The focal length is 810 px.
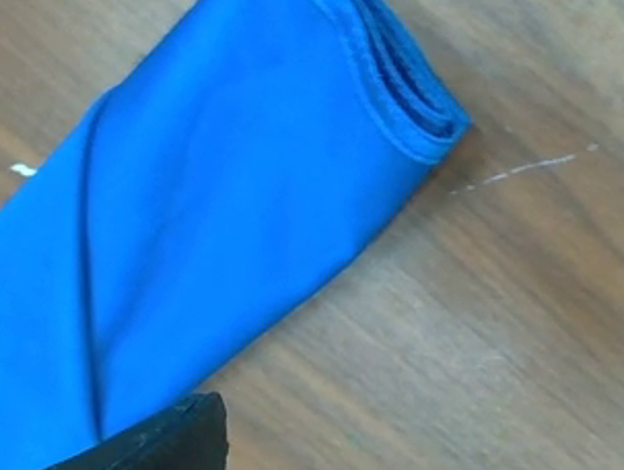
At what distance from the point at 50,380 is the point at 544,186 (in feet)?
0.538

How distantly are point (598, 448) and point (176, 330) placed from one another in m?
0.135

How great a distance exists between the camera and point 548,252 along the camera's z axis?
23.5 cm

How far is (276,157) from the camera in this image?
0.765 feet

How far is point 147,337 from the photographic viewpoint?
25.8cm

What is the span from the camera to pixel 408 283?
250 mm

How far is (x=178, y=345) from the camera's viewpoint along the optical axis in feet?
0.841

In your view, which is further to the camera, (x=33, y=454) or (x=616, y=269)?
(x=33, y=454)

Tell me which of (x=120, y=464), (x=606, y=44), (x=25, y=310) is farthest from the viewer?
(x=25, y=310)

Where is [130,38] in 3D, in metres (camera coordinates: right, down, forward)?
(-0.054, -0.059, 0.268)

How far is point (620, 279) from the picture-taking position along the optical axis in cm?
22.9

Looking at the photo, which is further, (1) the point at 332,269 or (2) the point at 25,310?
(2) the point at 25,310

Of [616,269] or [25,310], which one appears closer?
[616,269]

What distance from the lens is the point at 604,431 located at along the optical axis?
23.6cm

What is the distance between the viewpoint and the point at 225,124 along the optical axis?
0.238 m

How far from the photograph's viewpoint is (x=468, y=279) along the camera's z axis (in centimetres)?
24.4

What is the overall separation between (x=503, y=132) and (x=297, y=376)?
10.2 centimetres

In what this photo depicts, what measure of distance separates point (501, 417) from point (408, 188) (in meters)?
0.081

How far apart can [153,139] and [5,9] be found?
75mm

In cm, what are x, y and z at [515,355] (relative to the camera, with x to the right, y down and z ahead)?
(6.2, 3.7, 24.2)

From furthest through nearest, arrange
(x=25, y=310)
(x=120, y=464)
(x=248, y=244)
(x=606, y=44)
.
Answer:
(x=25, y=310) → (x=248, y=244) → (x=606, y=44) → (x=120, y=464)

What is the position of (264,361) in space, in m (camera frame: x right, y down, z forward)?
(-0.015, 0.042, 0.269)

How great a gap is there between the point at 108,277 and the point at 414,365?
9.6 cm
